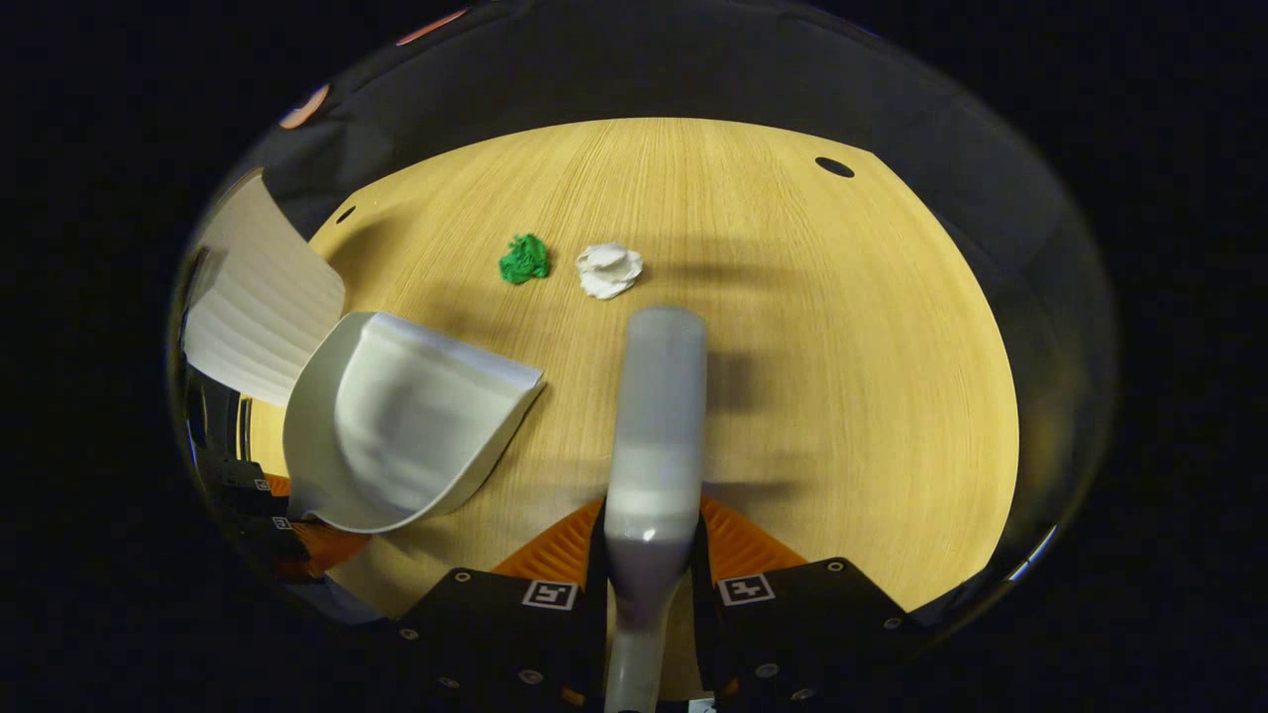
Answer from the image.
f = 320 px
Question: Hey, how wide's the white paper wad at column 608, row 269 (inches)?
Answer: 1.7 inches

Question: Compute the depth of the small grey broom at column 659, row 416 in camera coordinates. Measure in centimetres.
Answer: 12.4 centimetres

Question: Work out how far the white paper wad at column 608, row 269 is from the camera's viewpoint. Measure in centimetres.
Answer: 19.5 centimetres

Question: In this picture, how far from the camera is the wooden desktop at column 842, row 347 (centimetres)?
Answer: 19.5 centimetres

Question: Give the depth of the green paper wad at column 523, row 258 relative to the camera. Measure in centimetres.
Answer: 21.6 centimetres

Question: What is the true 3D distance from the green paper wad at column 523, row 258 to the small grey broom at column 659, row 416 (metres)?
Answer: 0.174 metres

